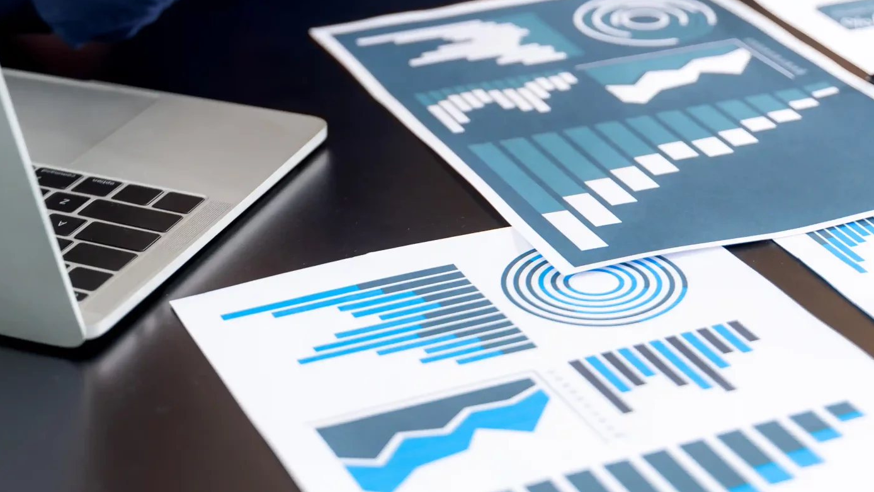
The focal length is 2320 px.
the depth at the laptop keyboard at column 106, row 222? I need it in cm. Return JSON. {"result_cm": 109.0}
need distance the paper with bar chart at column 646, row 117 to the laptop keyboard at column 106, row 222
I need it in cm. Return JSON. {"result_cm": 27.8}
